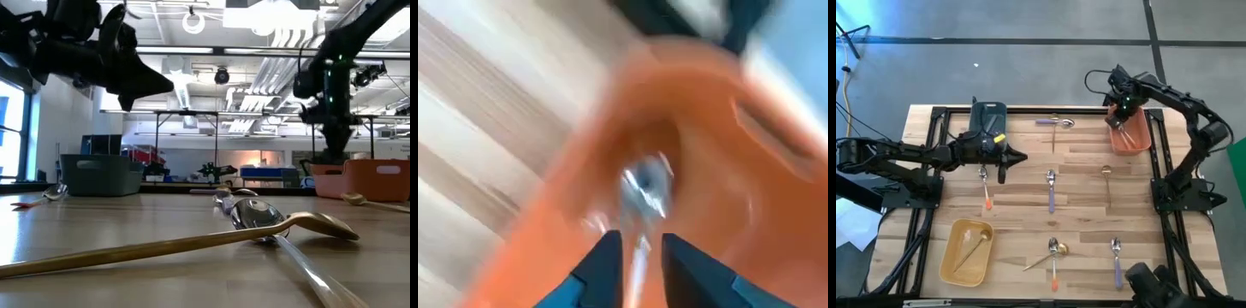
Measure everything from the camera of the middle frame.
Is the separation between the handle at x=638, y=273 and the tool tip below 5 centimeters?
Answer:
no
